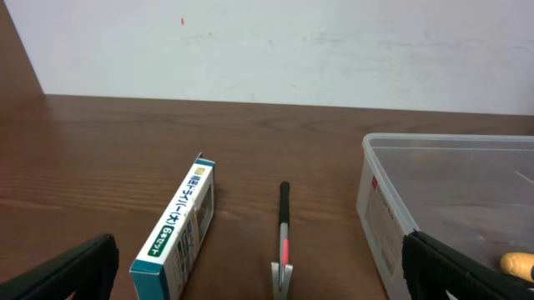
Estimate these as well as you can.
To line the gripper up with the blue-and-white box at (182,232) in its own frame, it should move 70 millimeters to the left and 85 millimeters down.
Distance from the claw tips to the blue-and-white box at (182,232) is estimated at 146 millimeters.
